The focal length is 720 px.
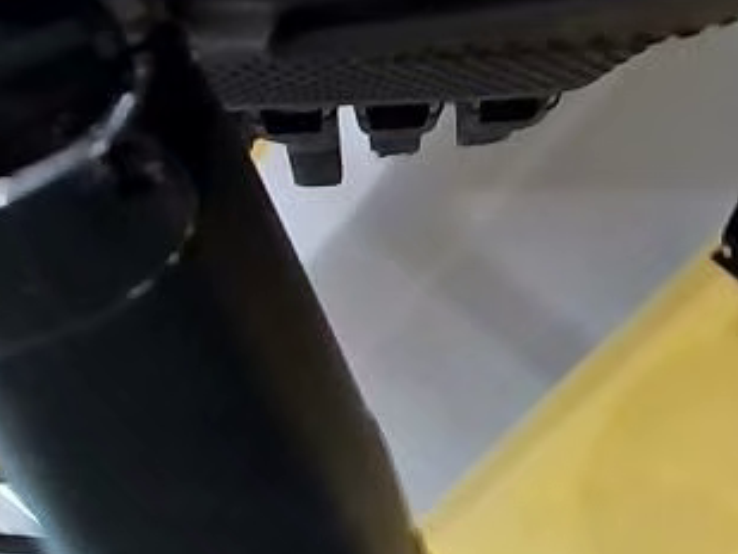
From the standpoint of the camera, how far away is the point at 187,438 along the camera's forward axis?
0.209 ft

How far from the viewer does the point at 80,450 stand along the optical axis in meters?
0.062

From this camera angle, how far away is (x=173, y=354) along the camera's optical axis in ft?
0.199

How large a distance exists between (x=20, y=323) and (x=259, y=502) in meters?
0.027

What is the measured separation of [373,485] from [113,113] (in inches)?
1.77

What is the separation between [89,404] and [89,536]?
14mm

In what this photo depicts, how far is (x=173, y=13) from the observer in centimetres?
5.7

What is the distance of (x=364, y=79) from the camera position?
71 millimetres

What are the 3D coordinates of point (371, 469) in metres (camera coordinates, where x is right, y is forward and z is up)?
(0.000, 0.076, -0.020)

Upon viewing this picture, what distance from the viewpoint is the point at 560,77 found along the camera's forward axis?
7.5 cm

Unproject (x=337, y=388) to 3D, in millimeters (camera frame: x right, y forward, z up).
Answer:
(-3, 72, -11)

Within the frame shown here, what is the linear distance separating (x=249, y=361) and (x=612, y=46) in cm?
4.4

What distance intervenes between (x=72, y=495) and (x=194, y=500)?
1.1cm

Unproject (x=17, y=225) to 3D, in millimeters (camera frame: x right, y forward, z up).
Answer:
(-27, 54, 4)

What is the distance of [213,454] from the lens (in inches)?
2.55

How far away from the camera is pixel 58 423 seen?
0.061 metres

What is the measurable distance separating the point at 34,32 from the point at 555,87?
0.051 meters

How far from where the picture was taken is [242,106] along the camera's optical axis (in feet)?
0.257
